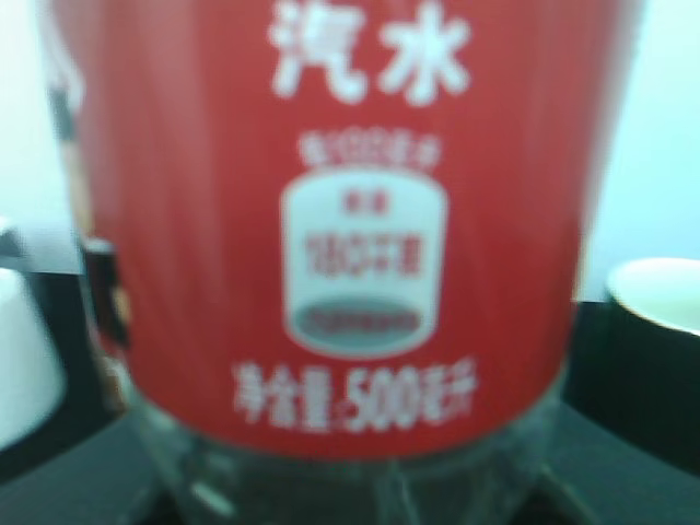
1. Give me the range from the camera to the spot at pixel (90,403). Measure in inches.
Approx. 15.9 in
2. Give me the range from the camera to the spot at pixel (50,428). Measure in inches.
Approx. 15.1 in
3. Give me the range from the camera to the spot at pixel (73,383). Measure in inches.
Approx. 16.7 in
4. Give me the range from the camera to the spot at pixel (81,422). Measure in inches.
Approx. 15.1 in
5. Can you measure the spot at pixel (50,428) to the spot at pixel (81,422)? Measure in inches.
Approx. 0.8 in
